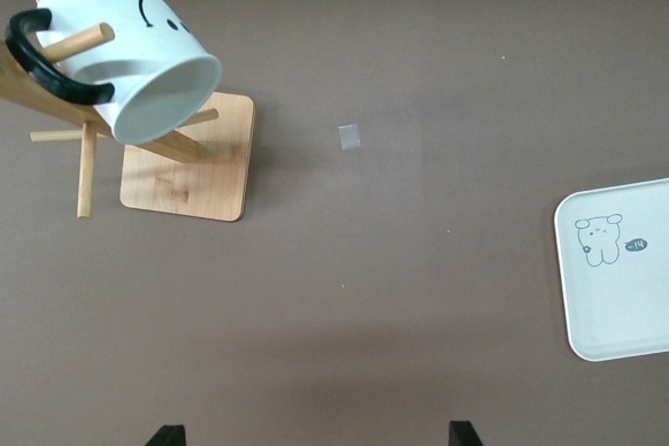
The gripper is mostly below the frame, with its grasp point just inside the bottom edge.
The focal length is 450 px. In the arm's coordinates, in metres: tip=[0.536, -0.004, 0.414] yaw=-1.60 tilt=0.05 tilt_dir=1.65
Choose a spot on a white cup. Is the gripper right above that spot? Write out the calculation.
White cup: pixel (150, 78)
Going straight down, the gripper lands at: (356, 282)
Offset right in the picture ~ -0.110 m
Offset up in the picture ~ 0.166 m
Picture right, in the arm's axes = (cos(yaw), sin(yaw)) = (cos(-1.60), sin(-1.60)) = (-0.029, -1.000)
Picture up, in the arm's axes = (-sin(yaw), cos(yaw)) = (1.000, -0.029)
Move = offset right * picture right + offset up * picture up = -0.110 * (-0.029, -1.000) + 0.166 * (1.000, -0.029) = (0.169, 0.105) m
Goal = tip + move = (0.536, -0.004) + (0.169, 0.105) = (0.705, 0.101) m
Distance to move = sqrt(0.169**2 + 0.105**2) = 0.199 m
Lined up (within 0.02 m)? 0.199 >= 0.02, so no
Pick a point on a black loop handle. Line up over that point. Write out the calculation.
Black loop handle: pixel (24, 23)
Going straight down, the gripper lands at: (356, 282)
Offset right in the picture ~ -0.167 m
Offset up in the picture ~ 0.189 m
Picture right, in the arm's axes = (cos(yaw), sin(yaw)) = (cos(-1.60), sin(-1.60)) = (-0.029, -1.000)
Picture up, in the arm's axes = (-sin(yaw), cos(yaw)) = (1.000, -0.029)
Move = offset right * picture right + offset up * picture up = -0.167 * (-0.029, -1.000) + 0.189 * (1.000, -0.029) = (0.194, 0.162) m
Goal = tip + move = (0.536, -0.004) + (0.194, 0.162) = (0.730, 0.158) m
Distance to move = sqrt(0.194**2 + 0.162**2) = 0.253 m
Lined up already (within 0.02 m)? 0.253 >= 0.02, so no
